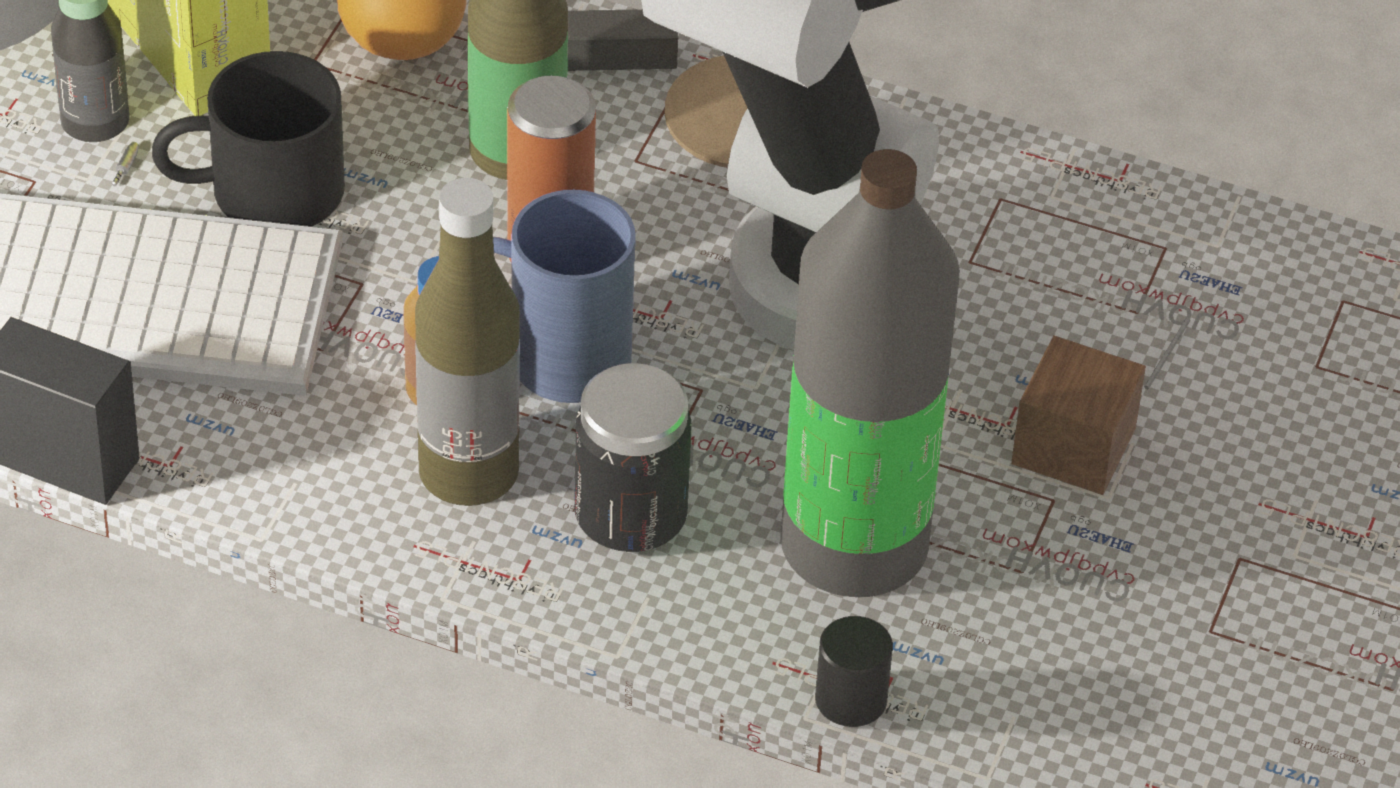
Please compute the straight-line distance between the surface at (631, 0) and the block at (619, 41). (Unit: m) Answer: 1.18
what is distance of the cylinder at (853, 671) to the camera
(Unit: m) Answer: 2.46
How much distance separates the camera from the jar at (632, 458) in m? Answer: 2.52
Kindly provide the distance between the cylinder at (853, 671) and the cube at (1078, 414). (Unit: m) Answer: 0.23
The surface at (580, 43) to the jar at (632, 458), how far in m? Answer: 0.41
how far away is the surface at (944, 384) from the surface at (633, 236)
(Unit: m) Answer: 0.24
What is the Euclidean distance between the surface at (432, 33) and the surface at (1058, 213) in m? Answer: 0.42
